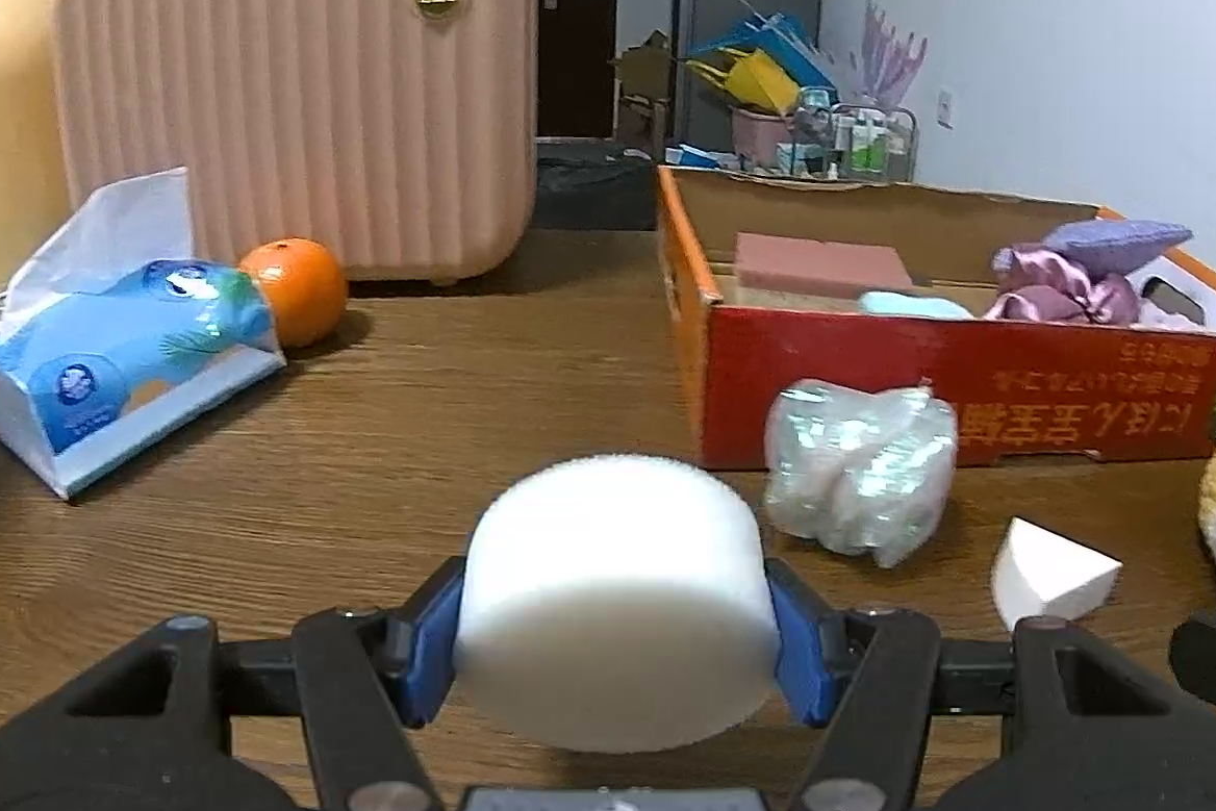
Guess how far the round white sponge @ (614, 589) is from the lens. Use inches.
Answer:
4.6 in.
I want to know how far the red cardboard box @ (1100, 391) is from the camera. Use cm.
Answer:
29.2 cm.
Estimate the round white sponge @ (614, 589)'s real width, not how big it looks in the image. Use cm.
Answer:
5.1 cm.
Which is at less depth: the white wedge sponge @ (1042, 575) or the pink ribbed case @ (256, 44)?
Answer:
The white wedge sponge.
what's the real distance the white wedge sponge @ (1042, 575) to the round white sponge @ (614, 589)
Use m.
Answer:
0.175 m.
